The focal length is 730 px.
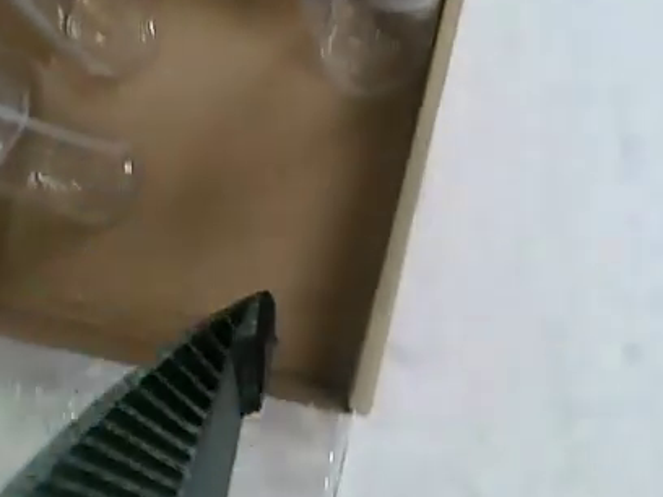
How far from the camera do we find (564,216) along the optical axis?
0.854 feet

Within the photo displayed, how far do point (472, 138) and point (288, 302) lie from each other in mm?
90

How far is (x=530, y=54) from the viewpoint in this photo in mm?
271

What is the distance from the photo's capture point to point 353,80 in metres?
0.265

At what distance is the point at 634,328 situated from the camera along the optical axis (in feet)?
0.828

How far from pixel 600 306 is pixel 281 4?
0.164 meters

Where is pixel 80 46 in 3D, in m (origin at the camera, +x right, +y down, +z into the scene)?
(-0.092, -0.074, 0.267)

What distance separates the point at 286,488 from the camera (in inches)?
9.93

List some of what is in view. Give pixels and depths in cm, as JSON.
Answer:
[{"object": "cardboard box", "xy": [247, 213], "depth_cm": 27.5}]

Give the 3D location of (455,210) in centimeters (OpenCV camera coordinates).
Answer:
(4.5, -1.4, 26.4)

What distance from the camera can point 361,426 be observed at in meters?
0.256

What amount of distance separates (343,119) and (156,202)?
0.256ft

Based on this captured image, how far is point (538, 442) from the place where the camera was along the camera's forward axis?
9.86 inches

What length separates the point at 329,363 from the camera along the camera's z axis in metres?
0.262
